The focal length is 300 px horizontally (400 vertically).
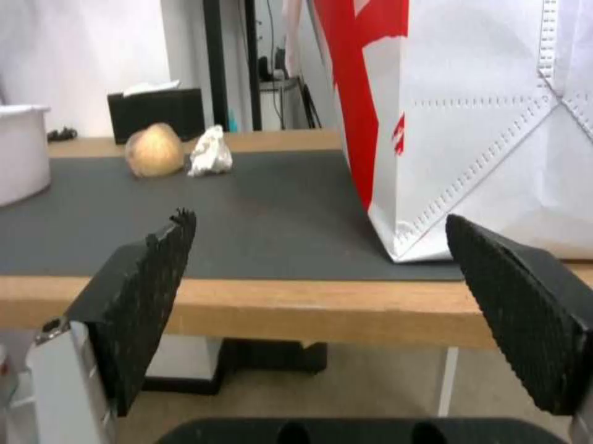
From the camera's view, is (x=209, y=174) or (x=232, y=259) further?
(x=209, y=174)

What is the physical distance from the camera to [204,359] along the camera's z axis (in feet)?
3.778

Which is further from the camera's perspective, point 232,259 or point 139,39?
point 139,39

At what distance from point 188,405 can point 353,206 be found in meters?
1.049

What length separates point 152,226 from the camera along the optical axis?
0.327 metres

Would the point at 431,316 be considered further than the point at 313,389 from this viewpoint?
No

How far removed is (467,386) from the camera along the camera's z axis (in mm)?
1155

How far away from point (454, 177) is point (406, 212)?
1.53 inches

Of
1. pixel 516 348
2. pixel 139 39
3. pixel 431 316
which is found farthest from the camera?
pixel 139 39

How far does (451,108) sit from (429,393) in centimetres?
118.9

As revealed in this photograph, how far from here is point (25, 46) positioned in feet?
2.905

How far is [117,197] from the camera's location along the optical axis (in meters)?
0.429

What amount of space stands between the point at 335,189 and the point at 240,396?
3.167 feet

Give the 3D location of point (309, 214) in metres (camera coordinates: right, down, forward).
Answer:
(0.012, -0.004, 0.336)

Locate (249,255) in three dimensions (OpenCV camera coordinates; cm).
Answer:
(-4.3, 2.4, 26.6)

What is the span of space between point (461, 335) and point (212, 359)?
114.3cm

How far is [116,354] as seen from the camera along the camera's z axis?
0.238 ft

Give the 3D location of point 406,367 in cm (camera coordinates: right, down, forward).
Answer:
(45.7, 47.4, 127.2)

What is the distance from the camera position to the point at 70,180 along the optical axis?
1.700 ft

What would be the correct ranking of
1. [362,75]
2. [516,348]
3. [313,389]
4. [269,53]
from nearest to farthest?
1. [516,348]
2. [362,75]
3. [313,389]
4. [269,53]

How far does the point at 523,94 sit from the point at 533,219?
0.068m

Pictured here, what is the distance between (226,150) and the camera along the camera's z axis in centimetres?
49.1

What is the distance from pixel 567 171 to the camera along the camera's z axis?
0.209 m
